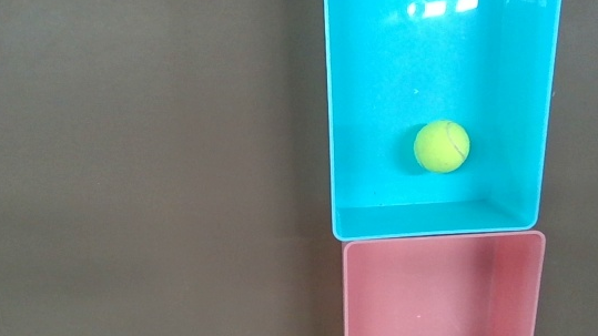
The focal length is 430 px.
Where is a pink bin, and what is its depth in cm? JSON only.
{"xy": [441, 303], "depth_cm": 63.4}
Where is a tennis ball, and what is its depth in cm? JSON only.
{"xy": [441, 148], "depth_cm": 51.4}
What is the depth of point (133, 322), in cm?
64.0
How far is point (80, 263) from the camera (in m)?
0.613
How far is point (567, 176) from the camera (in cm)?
58.1
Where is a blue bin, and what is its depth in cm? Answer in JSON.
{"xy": [441, 31], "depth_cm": 52.9}
